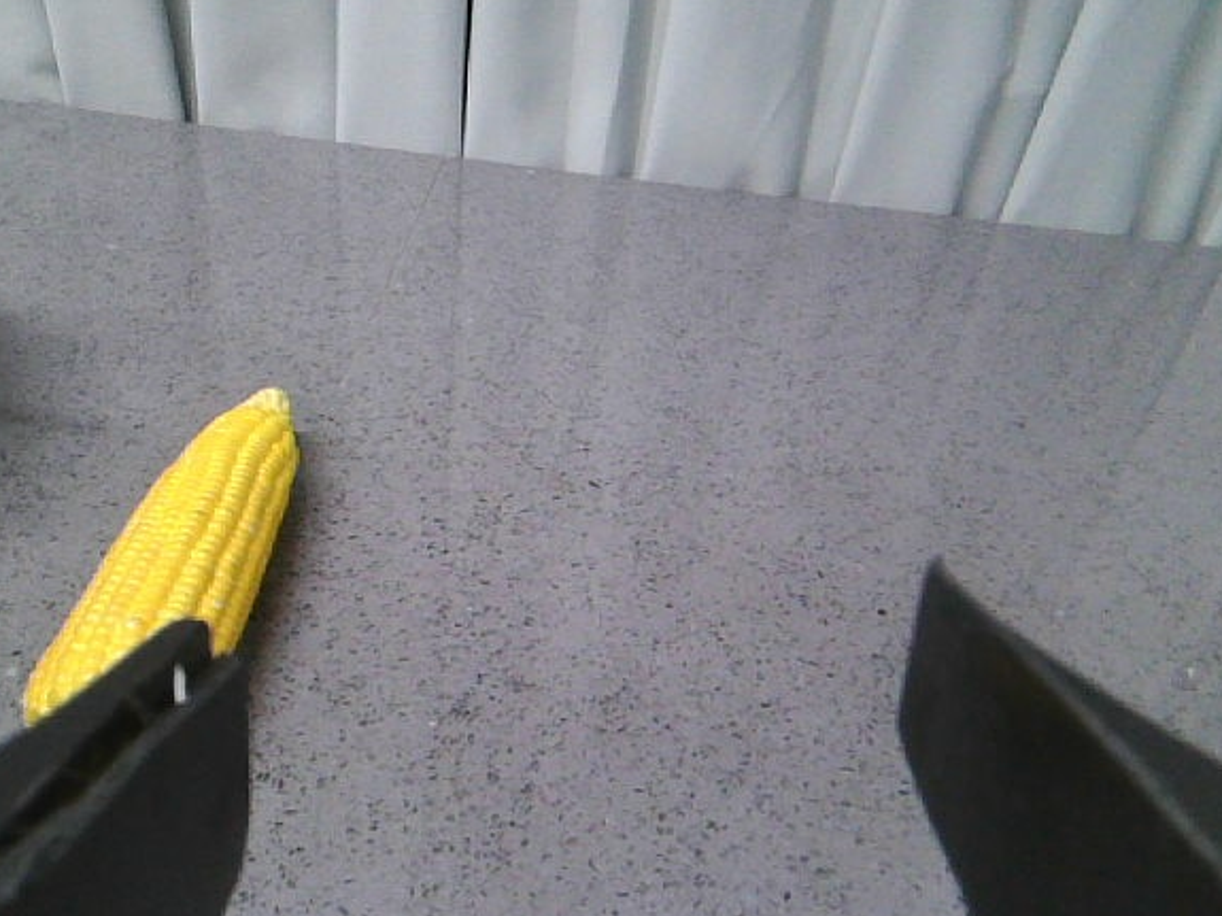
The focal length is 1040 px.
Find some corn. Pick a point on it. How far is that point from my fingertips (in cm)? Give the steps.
Where the fingertips would meet: pixel (575, 685), depth ≈ 11.7 cm
Corn: pixel (188, 555), depth ≈ 33.1 cm
Ahead = object depth - fingertip depth = 33.1 - 11.7 = 21.4 cm
Right of the fingertips ≈ -11.6 cm
Down from the fingertips ≈ 1.7 cm
Straight-line distance = √(ahead² + right² + down²) = √(21.4² + (-11.6)² + 1.7²) = 24.4 cm
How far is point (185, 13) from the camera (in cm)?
72.6
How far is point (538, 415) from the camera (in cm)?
49.8
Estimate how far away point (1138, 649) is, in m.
0.406
